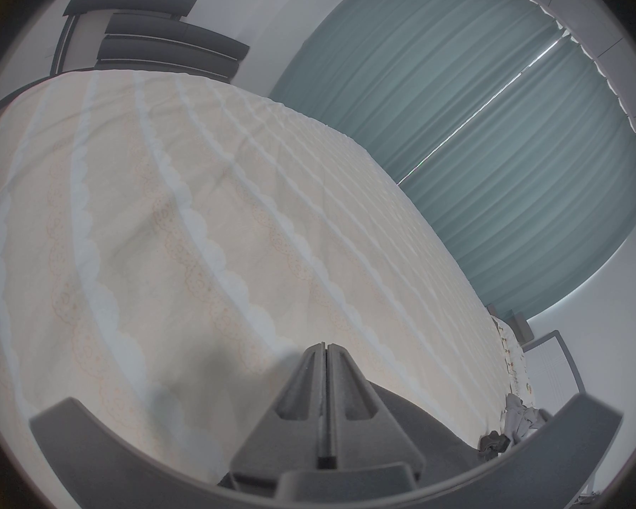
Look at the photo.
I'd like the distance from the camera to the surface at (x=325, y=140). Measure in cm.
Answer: 53 cm.
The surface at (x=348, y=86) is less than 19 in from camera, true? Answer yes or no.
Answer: No.
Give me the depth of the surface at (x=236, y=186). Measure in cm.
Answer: 17 cm.
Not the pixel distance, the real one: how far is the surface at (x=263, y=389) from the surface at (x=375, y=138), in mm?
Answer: 1630 mm.
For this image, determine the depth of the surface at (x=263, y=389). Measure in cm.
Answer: 9 cm.
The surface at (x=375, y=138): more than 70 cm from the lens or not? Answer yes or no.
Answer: Yes.
